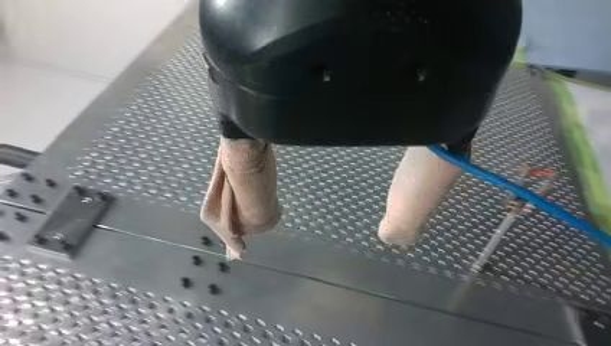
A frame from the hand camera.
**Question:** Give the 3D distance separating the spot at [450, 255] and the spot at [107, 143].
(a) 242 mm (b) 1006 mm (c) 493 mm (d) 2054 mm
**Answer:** c

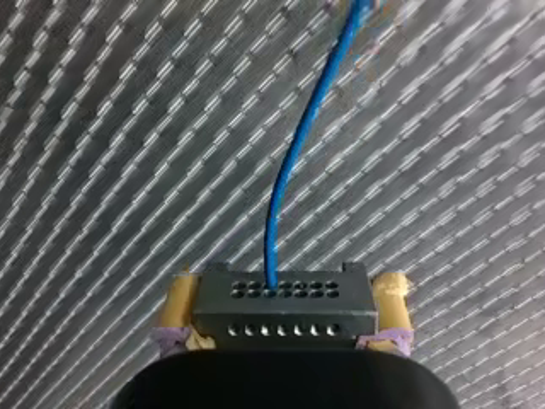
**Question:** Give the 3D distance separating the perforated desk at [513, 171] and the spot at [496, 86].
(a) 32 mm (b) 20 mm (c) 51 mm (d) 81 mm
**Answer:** c

